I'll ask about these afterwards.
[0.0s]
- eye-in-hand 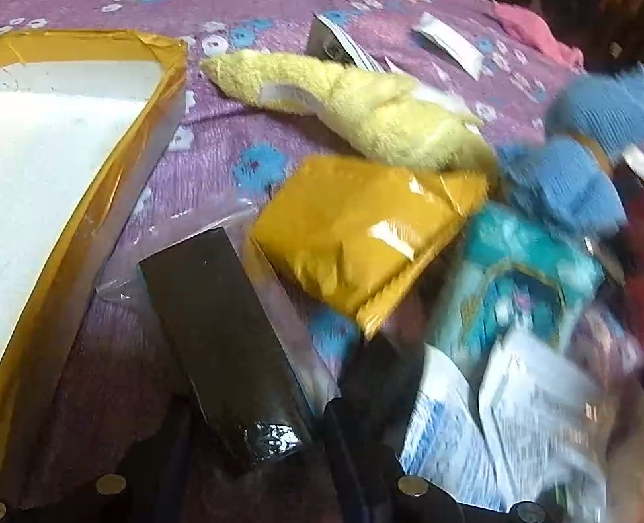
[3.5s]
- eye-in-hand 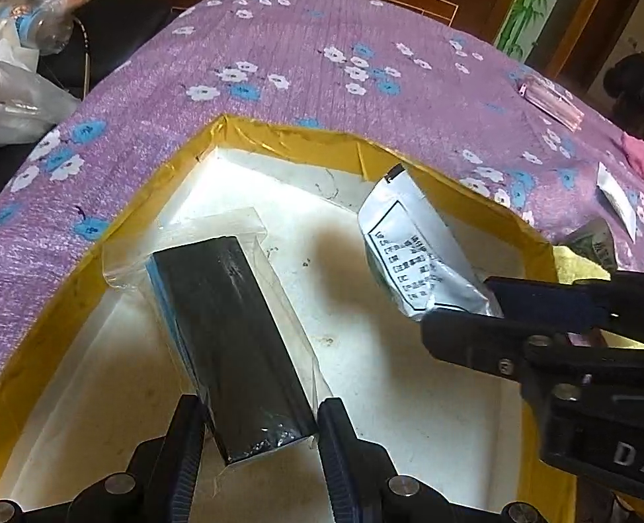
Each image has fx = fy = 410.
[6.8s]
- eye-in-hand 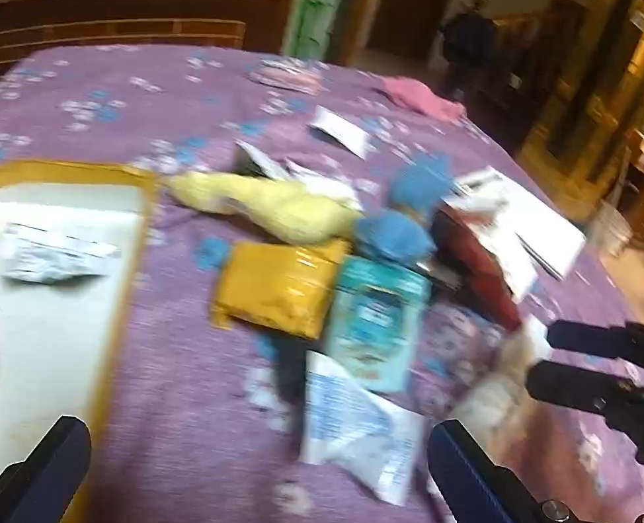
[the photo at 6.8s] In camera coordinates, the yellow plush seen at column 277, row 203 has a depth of 29.5 centimeters.
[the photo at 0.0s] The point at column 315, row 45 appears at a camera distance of 22.6 centimeters.
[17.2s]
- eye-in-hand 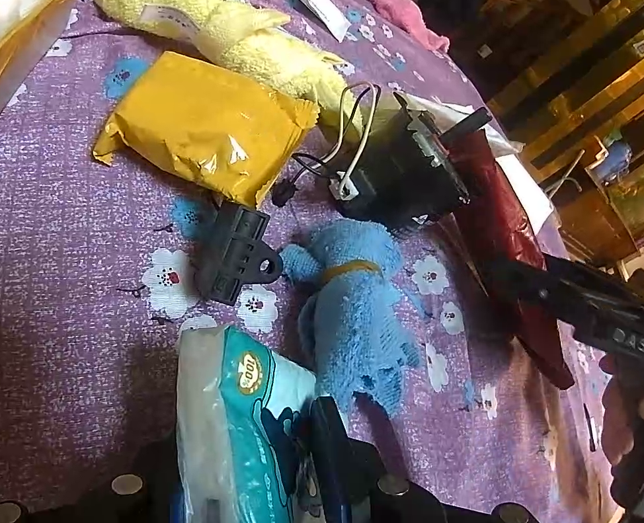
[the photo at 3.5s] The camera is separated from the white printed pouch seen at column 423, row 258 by 14.1 centimeters.
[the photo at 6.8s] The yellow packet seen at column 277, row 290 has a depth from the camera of 23.7 centimeters.
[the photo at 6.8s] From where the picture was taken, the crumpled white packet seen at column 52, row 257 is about 23.2 centimeters away.
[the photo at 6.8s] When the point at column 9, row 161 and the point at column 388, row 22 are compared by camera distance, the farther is the point at column 388, row 22.
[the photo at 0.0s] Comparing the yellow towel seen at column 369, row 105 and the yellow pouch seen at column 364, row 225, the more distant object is the yellow towel.
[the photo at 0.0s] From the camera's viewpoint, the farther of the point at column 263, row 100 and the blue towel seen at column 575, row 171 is the point at column 263, row 100.
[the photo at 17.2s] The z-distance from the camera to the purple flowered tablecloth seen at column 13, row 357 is 8.9 centimeters.
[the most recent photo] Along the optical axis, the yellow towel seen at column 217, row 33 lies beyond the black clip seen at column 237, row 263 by 5.0 centimeters.
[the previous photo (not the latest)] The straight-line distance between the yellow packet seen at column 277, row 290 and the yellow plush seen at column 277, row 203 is 8.3 centimeters.
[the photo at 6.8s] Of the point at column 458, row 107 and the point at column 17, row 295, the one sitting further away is the point at column 458, row 107.
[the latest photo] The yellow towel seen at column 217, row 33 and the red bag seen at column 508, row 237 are 19.1 centimeters apart.
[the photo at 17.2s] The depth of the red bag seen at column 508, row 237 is 22.3 centimeters.
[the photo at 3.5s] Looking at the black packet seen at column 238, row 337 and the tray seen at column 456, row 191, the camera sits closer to the black packet.
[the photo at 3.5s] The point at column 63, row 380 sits 11.9 centimeters from the camera.
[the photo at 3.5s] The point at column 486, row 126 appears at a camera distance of 35.9 centimeters.
